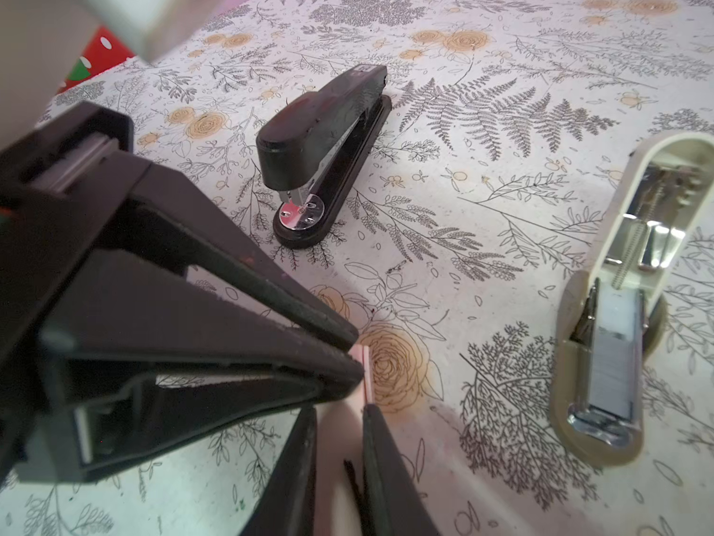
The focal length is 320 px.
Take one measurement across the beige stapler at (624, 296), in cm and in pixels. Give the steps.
True span ~ 10.8 cm
Endpoints: (575, 454), (677, 131)
Apparent span = sqrt((677 - 575)**2 + (454 - 131)**2) = 339 px
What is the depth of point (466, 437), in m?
0.125
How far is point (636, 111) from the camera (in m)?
0.221
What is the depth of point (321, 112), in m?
0.169
